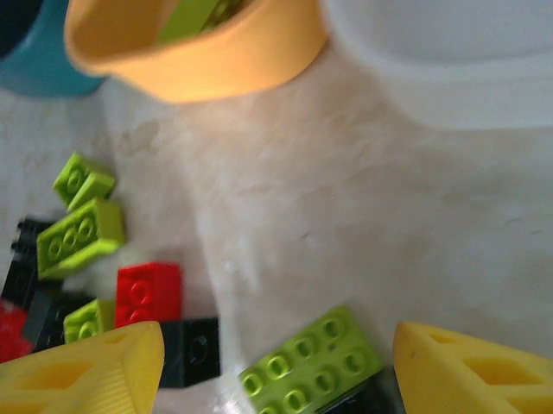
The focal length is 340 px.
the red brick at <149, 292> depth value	0.190 meters
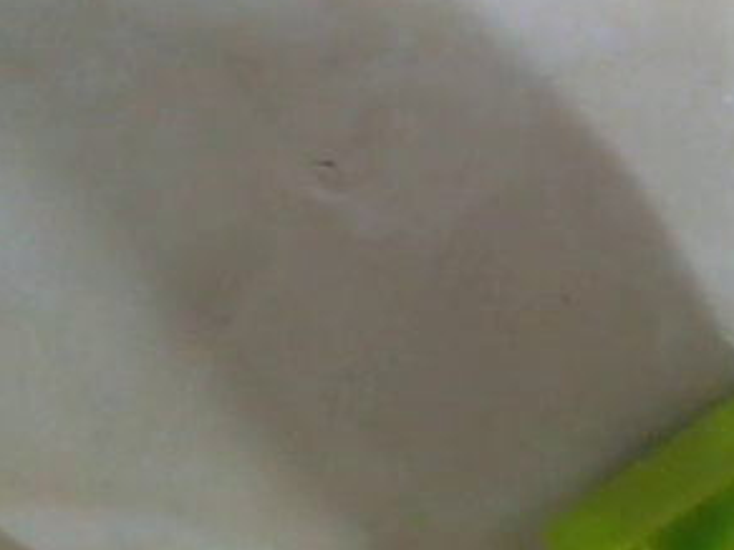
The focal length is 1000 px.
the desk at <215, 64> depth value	0.081 meters
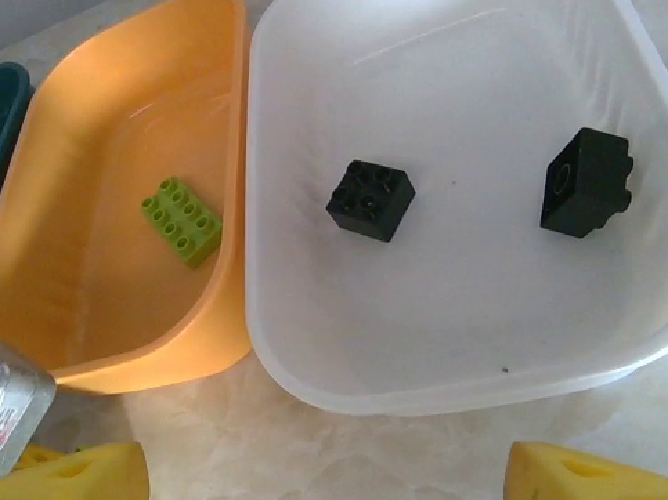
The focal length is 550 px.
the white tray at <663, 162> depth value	0.190 meters
